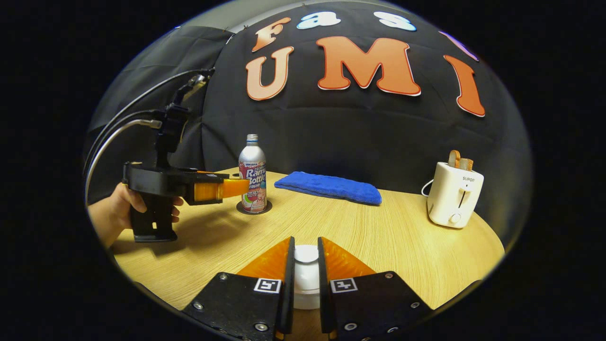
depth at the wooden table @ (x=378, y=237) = 25.0cm
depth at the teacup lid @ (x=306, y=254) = 11.6cm
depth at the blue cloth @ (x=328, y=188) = 47.9cm
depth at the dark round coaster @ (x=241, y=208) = 35.2cm
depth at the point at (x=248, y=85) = 60.5cm
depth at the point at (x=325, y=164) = 58.8cm
